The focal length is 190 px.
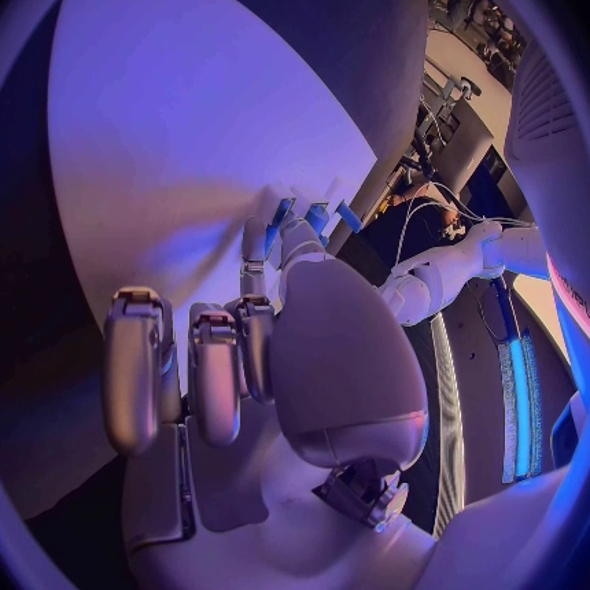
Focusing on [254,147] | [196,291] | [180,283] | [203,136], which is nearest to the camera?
[203,136]

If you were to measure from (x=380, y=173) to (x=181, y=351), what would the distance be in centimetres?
50.9

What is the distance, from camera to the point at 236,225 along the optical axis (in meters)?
0.11

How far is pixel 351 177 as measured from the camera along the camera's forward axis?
0.23m

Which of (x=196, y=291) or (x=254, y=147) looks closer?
(x=254, y=147)

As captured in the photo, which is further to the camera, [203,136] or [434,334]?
[434,334]

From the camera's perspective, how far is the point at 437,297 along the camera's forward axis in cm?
33.5

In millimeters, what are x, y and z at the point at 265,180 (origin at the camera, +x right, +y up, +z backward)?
(-18, 58, -106)

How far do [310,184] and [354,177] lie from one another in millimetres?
131

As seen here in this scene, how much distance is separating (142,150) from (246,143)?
4.9 cm

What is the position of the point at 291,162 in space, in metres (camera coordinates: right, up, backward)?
(-0.001, 0.073, -0.114)

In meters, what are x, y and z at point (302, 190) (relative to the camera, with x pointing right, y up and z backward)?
(0.007, 0.068, -0.140)

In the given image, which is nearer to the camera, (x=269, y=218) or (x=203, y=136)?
(x=203, y=136)

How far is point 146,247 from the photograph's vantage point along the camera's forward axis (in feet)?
0.22

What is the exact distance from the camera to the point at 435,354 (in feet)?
8.03

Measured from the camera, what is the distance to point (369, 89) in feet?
0.40

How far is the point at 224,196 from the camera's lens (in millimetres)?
89

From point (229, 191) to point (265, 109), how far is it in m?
0.04

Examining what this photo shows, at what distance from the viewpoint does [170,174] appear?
56 millimetres

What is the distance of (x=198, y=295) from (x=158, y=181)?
0.09 m

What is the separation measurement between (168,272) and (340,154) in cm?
17.4

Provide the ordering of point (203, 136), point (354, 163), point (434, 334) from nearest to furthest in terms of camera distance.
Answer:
point (203, 136) → point (354, 163) → point (434, 334)

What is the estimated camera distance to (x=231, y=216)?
103 millimetres
